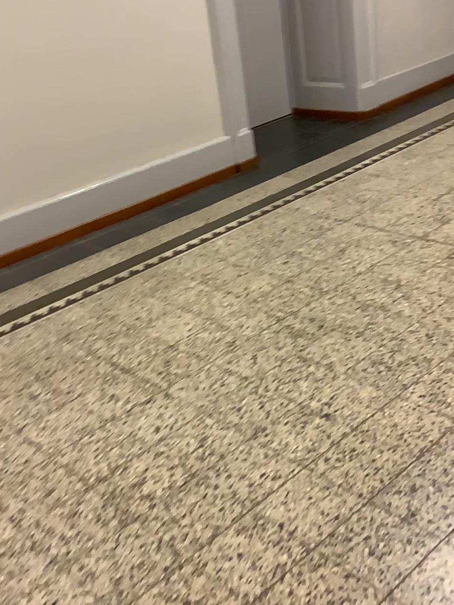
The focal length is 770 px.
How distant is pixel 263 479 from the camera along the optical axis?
6.57 feet

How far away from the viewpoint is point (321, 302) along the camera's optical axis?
9.37ft

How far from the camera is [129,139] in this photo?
3996 millimetres

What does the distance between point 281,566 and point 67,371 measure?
1171mm

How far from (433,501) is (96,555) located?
2.62 feet

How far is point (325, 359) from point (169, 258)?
1.13m

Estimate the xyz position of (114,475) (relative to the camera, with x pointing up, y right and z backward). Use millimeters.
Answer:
(-461, -298, -2090)

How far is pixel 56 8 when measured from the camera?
11.5ft

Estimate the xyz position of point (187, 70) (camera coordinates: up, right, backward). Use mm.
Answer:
(1270, -217, -4151)

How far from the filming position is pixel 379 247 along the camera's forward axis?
3.21m

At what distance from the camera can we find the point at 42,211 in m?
3.71

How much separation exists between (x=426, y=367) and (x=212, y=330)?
0.77 m

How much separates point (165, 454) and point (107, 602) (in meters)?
0.51

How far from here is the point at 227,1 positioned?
13.7 feet

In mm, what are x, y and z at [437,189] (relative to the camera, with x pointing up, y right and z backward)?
(550, 1029, -3735)

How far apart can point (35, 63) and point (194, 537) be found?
2488 millimetres

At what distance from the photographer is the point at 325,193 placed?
3904 mm

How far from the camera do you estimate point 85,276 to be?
334 centimetres
